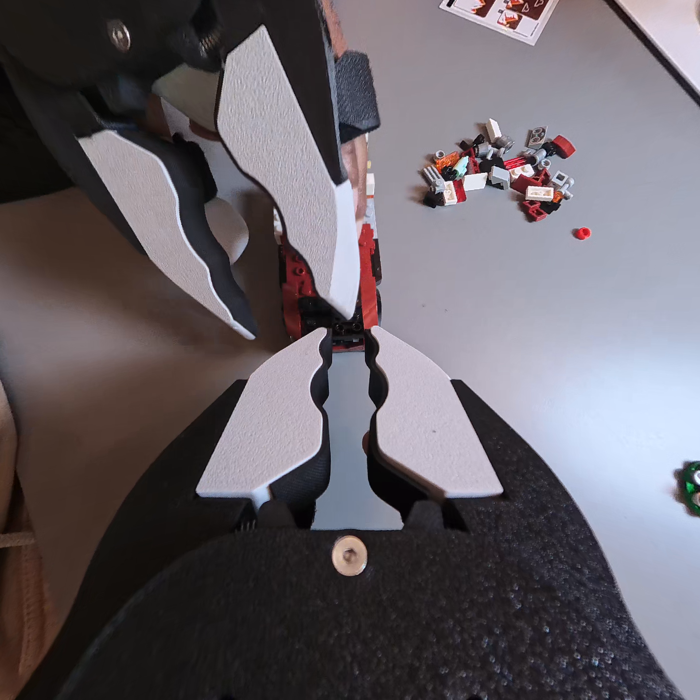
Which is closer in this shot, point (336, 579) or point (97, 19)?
point (336, 579)

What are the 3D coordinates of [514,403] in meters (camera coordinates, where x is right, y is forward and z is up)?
(0.099, 0.177, -0.032)

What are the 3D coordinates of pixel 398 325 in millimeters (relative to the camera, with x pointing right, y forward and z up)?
(31, 187, 16)

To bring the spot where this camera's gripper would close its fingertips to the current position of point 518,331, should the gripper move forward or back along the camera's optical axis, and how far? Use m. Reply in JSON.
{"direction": "forward", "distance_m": 0.042}

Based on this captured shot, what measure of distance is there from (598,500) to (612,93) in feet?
0.962

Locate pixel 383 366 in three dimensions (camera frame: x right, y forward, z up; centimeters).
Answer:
(1.2, 10.1, -0.6)

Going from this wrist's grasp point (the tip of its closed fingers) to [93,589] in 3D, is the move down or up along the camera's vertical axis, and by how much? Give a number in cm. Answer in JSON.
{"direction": "down", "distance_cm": 4.8}

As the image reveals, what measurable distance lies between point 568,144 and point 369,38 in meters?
0.176

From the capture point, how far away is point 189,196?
0.367 feet

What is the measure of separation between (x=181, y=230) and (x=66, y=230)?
6.25 inches

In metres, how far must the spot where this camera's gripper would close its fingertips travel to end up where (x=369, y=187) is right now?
0.093

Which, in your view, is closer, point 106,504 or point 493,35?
point 106,504

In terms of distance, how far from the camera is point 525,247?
198mm

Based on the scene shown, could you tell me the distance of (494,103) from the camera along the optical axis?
222 mm

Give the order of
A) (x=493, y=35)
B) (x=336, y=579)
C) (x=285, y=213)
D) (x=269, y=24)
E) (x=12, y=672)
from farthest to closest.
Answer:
(x=493, y=35) → (x=12, y=672) → (x=285, y=213) → (x=269, y=24) → (x=336, y=579)

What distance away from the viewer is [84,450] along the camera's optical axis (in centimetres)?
17.1

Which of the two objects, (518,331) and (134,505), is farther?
(518,331)

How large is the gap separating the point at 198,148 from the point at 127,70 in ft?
0.137

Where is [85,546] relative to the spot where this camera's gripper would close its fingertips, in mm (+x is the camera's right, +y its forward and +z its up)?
(-144, 16, -116)

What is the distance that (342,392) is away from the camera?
17.8cm

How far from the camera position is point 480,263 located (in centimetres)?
19.6

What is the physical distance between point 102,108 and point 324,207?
0.080 meters

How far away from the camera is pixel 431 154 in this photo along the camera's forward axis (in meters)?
0.213

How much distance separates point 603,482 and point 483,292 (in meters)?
0.129

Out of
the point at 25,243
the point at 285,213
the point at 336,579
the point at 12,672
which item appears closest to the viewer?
the point at 336,579

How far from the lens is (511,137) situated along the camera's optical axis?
0.216m

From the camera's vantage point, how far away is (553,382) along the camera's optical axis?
0.179m
